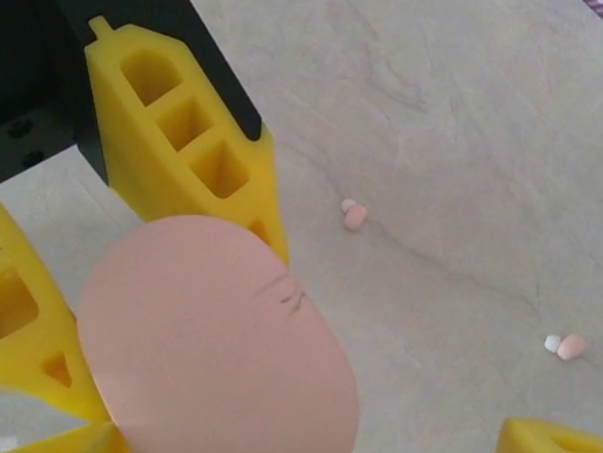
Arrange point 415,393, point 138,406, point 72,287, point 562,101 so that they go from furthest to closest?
1. point 562,101
2. point 72,287
3. point 415,393
4. point 138,406

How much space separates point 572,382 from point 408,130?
246mm

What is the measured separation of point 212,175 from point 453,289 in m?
0.329

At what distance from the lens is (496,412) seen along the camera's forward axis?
0.368m

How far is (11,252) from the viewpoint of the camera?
0.095 m

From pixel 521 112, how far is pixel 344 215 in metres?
0.206

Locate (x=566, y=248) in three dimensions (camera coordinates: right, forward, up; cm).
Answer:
(21.4, 43.3, -1.8)

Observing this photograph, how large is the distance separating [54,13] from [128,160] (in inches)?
1.30

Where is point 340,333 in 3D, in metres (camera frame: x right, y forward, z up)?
(0.029, 0.395, -0.079)

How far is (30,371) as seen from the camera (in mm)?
93

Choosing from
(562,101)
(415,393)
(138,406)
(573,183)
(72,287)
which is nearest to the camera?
(138,406)

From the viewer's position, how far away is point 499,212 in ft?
1.470

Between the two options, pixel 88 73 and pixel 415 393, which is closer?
pixel 88 73

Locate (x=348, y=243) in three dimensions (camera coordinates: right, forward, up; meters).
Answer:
(0.038, 0.432, -0.013)

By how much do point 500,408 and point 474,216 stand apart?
15.4cm

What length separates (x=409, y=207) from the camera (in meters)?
0.449

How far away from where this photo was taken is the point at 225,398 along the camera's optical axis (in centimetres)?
8.7

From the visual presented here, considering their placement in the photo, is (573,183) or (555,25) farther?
(555,25)

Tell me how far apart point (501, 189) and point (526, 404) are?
18.0cm

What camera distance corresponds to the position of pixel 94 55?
10.6cm

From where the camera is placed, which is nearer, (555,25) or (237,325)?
(237,325)

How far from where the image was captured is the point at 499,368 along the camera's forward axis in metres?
0.384

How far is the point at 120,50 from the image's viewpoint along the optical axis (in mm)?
109
